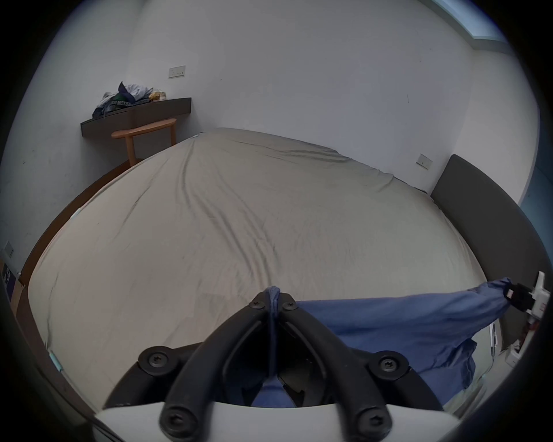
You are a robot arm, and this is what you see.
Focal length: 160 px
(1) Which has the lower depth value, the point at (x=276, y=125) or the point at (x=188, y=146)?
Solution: point at (x=188, y=146)
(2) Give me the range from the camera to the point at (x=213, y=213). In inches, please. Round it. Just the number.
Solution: 15
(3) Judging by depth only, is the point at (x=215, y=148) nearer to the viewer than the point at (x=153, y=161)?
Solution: No.
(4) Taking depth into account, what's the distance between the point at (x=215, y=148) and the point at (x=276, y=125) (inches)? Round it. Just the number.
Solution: 22
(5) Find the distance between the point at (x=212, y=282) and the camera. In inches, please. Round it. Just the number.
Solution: 10
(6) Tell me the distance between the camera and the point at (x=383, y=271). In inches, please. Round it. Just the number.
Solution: 14
